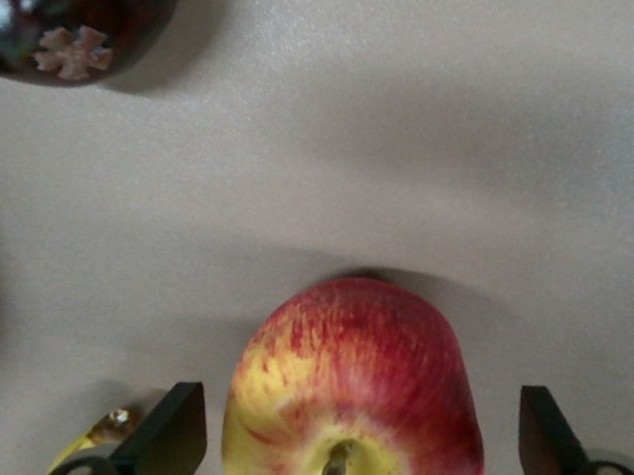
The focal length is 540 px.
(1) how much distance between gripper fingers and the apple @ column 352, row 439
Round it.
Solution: 4 cm
